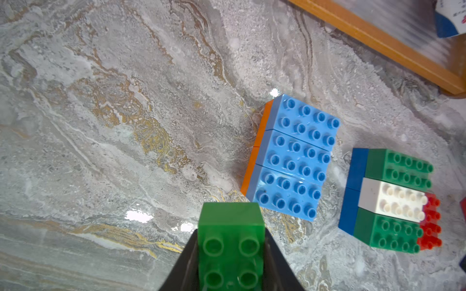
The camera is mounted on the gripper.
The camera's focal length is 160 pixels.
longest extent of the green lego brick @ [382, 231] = 6.6 cm
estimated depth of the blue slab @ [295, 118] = 14.8 cm
